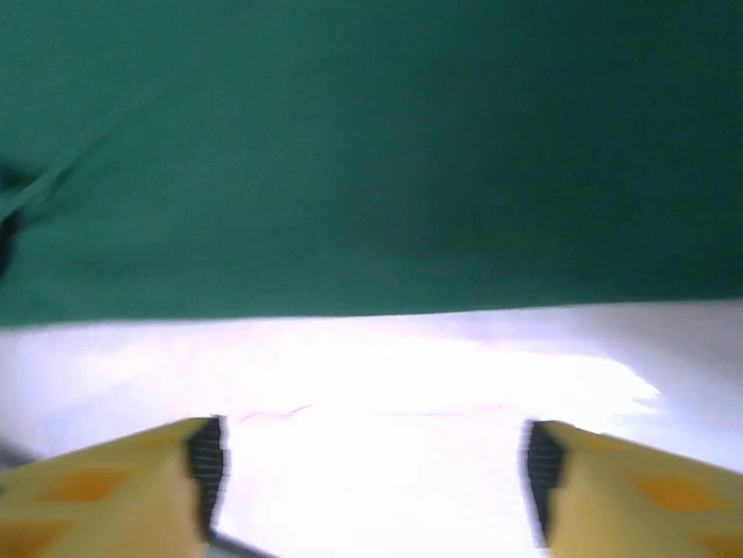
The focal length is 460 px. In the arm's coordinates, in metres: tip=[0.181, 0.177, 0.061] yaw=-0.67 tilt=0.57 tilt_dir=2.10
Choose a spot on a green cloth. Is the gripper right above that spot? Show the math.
Green cloth: at (223, 157)
Spot straight below the gripper: (463, 353)
Gap right in the picture ≈ -0.090 m
Gap up in the picture ≈ 0.055 m
Picture right, in the arm's axes = (cos(yaw), sin(yaw)) = (cos(-0.67), sin(-0.67)) = (0.784, -0.621)
Picture up, in the arm's axes = (-sin(yaw), cos(yaw)) = (0.621, 0.784)
Move = gap right × picture right + gap up × picture up = -0.090 × (0.784, -0.621) + 0.055 × (0.621, 0.784) = (-0.036, 0.099) m
New position = tip + move = (0.181, 0.177) + (-0.036, 0.099) = (0.145, 0.276) m
Distance to move = √((-0.036)² + 0.099²) = 0.105 m
Lined up (within 0.02 m)? 0.105 ≥ 0.02, so no
